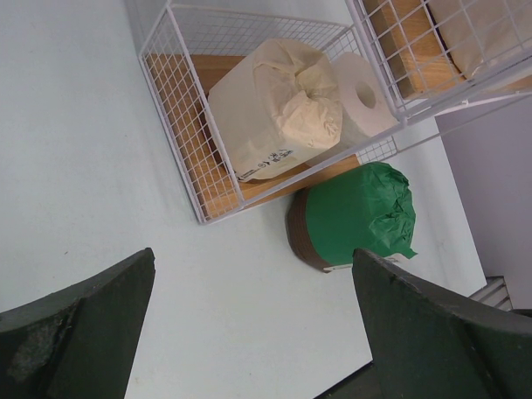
Lateral offset, tool tip to the roll @ (366,113)? Reply in plain English. Answer: 13.1 centimetres to the right, roughly.
how far do the fingers have to go forward to get to the roll @ (366,113)
Reply in plain English. Answer: Roughly 25.6 centimetres.
